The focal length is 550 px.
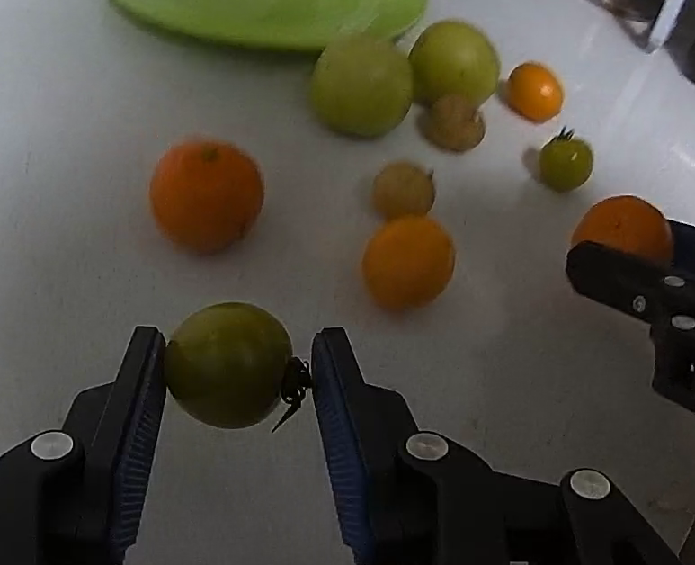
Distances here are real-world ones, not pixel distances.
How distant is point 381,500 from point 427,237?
126 mm

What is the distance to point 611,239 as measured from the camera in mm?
184

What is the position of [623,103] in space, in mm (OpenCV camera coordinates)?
(209, -120, 356)

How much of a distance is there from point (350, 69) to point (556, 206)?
124 millimetres

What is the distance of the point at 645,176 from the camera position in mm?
304

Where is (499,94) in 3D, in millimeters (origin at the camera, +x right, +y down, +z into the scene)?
(95, -109, 313)

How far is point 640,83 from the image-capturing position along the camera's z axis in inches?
15.22

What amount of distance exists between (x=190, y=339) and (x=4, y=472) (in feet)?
0.17

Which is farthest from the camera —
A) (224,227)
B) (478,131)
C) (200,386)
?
(478,131)

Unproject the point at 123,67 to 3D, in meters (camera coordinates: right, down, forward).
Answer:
(-0.115, -0.111, 0.255)

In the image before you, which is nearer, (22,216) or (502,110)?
(22,216)

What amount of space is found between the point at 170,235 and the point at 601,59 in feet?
1.23

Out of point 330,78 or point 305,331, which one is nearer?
point 305,331

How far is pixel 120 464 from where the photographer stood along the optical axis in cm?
7.5

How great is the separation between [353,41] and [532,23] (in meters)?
0.24

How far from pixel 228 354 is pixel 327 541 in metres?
0.08

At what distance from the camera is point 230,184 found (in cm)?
18.3

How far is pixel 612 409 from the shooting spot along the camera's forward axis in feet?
0.67

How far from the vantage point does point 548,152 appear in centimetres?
26.4

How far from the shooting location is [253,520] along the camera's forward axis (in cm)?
15.3

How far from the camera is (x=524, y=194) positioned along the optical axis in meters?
0.27

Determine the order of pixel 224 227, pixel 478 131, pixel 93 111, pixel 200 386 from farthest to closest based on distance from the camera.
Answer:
pixel 478 131, pixel 93 111, pixel 224 227, pixel 200 386

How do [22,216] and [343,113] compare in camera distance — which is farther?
[343,113]
